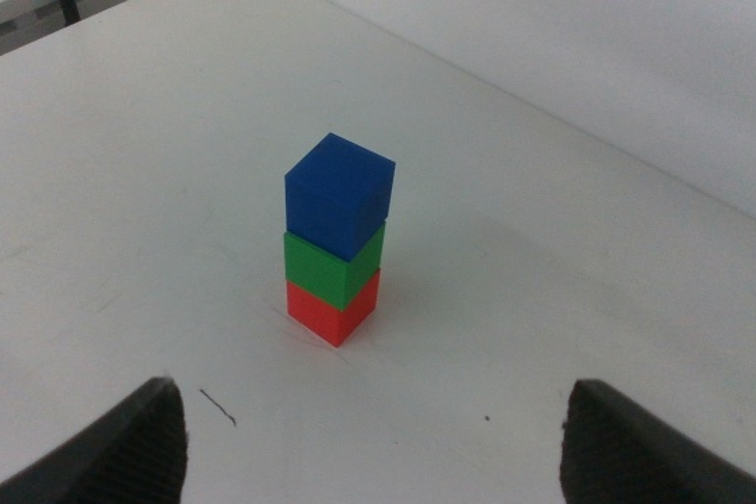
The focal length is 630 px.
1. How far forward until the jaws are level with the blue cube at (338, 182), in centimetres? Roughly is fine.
27 cm
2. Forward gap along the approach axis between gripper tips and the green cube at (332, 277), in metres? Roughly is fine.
0.29 m
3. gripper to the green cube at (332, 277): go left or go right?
Left
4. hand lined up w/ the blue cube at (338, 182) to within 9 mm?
No
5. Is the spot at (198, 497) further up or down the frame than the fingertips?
Down
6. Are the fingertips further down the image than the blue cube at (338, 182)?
Yes
